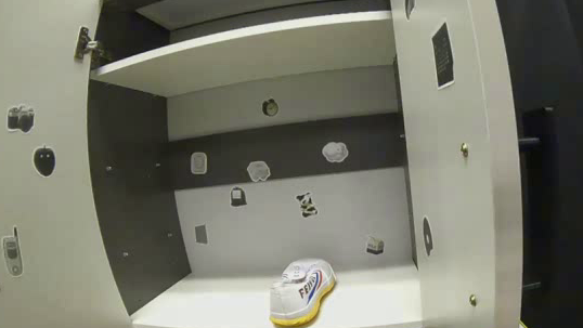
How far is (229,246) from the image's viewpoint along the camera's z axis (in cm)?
79.9

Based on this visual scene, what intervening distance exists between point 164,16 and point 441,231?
0.768 m

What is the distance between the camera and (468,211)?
0.605 feet

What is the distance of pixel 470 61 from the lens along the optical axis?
0.505ft

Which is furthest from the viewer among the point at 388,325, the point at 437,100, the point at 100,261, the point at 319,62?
the point at 319,62

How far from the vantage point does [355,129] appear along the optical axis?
2.438 feet

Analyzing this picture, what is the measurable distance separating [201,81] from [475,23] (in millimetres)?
648

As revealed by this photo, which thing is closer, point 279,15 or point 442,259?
point 442,259

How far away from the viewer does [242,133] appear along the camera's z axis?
788 mm

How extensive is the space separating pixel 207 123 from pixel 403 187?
486 millimetres

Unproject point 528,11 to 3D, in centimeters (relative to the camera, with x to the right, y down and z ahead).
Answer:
(69.2, -57.7, 79.1)

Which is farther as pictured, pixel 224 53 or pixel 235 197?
pixel 235 197

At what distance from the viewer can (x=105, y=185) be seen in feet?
1.859

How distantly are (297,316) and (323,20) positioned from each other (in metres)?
0.484

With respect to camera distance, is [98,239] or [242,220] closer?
[98,239]

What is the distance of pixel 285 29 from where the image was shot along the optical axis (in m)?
0.471

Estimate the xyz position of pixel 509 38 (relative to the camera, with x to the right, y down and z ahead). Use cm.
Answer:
(61.3, -44.6, 80.5)

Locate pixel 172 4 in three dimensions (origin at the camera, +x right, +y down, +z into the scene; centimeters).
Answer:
(-28.3, -38.5, 64.7)

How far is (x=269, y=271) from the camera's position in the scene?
773mm

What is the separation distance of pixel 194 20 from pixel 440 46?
0.719 meters

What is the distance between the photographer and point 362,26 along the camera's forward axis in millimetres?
468

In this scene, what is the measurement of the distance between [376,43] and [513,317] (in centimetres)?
53.4

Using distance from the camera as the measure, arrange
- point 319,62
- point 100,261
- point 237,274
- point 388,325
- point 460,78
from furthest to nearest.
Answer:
point 237,274 → point 319,62 → point 100,261 → point 388,325 → point 460,78
